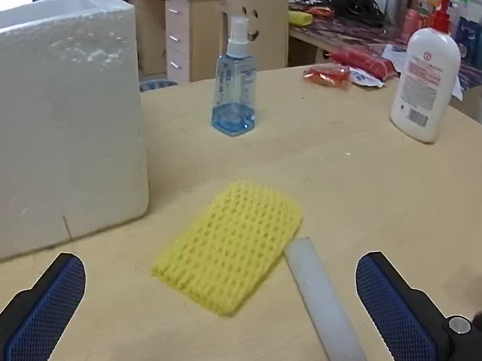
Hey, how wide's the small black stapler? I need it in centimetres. not in the image
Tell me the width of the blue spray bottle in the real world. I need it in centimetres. about 4.4 cm
